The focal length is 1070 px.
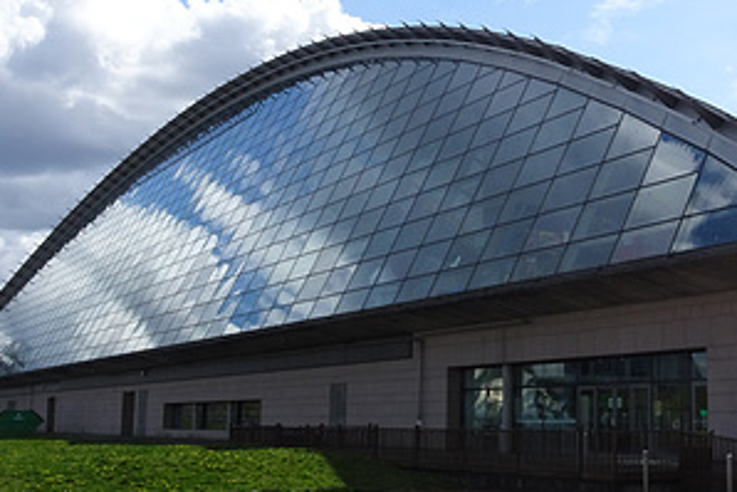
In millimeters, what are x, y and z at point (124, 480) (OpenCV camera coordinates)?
(-5468, 5359, 25236)

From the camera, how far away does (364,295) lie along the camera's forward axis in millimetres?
34026

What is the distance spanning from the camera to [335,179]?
42.9m

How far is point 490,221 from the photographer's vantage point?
30.5m

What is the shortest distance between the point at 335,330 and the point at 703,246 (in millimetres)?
16287

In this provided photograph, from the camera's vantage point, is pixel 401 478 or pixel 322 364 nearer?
pixel 401 478

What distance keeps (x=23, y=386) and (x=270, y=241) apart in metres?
41.8

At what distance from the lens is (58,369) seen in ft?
208

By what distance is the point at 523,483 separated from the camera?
2550 centimetres

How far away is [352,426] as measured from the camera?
3677cm

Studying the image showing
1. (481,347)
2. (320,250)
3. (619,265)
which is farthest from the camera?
(320,250)

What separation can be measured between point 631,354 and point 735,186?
5707mm

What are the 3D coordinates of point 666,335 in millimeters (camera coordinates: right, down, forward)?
(7147, 2139, 25046)

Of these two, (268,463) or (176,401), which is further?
(176,401)

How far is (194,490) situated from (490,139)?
1483 centimetres

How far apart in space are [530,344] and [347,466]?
19.8ft

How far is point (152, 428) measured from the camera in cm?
5750

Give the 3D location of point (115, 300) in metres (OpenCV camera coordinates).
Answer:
(-13.64, 3.01, 60.91)

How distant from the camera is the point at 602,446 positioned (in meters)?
23.8

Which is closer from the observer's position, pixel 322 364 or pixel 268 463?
pixel 268 463

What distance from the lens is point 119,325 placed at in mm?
57198

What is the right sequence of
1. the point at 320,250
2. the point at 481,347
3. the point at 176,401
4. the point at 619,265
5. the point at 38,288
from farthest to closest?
the point at 38,288 > the point at 176,401 > the point at 320,250 > the point at 481,347 > the point at 619,265

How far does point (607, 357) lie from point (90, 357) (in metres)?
37.5
